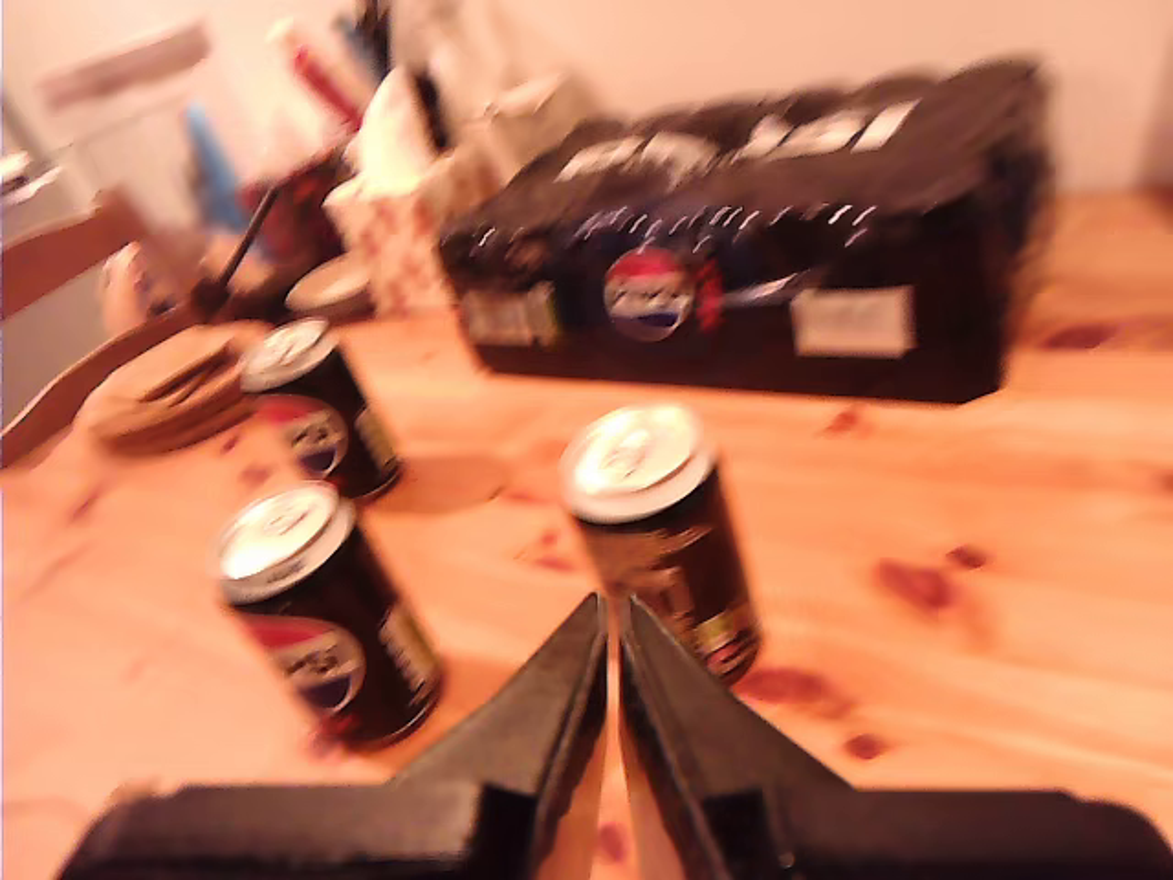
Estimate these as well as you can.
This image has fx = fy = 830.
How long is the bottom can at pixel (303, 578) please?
Approx. 121 millimetres
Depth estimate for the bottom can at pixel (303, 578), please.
Approx. 326 millimetres
